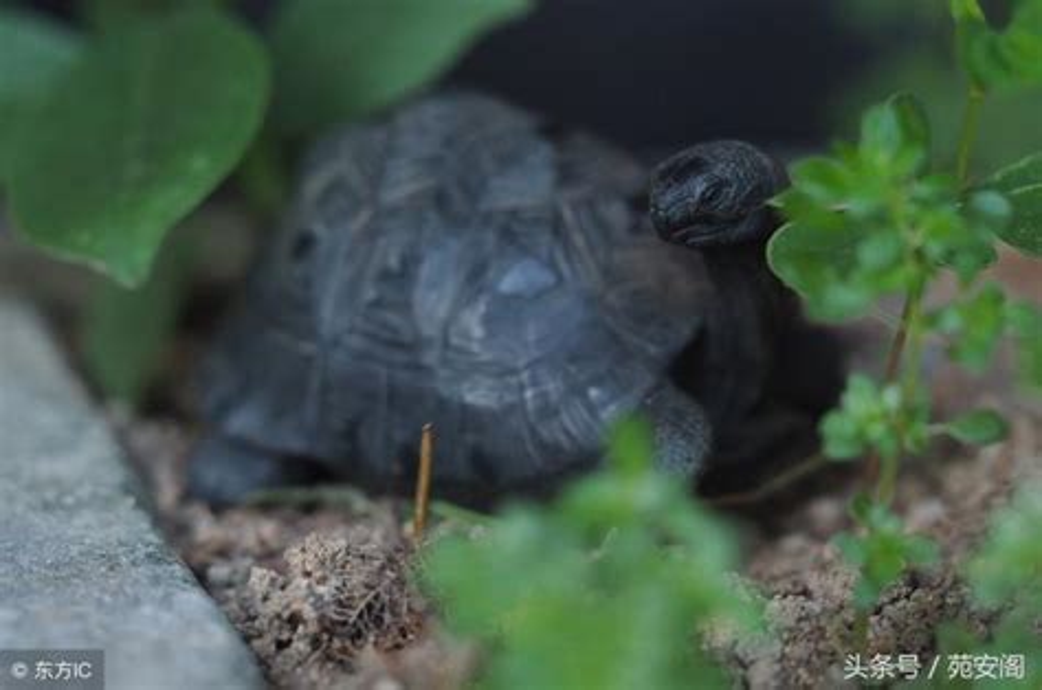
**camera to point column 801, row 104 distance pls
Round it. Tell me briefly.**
Its depth is about 49 centimeters.

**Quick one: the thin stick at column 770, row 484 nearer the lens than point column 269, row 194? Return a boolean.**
True

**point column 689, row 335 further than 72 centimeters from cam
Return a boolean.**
False

